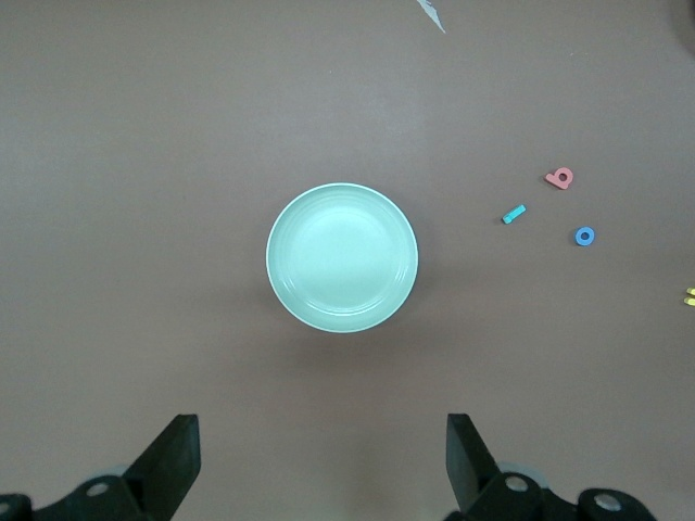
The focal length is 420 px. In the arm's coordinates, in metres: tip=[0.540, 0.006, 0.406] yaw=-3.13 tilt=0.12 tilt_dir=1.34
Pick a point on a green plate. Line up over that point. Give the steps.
Green plate: pixel (341, 254)
Spot straight below the gripper: (351, 249)
Offset right in the image ≈ -0.014 m
Offset up in the image ≈ -0.006 m
Image right, in the arm's axes = (cos(yaw), sin(yaw)) = (cos(-3.13), sin(-3.13)) = (-1.000, -0.012)
Image up, in the arm's axes = (-sin(yaw), cos(yaw)) = (0.012, -1.000)
Move = offset right * image right + offset up * image up = -0.014 * (-1.000, -0.012) + (-0.006) * (0.012, -1.000) = (0.014, 0.006) m
Target = tip + move = (0.540, 0.006) + (0.014, 0.006) = (0.554, 0.012) m
Distance to move = sqrt(0.014^2 + 0.006^2) = 0.015 m
Lined up before moving (within 0.02 m)? 0.015 < 0.02, so yes
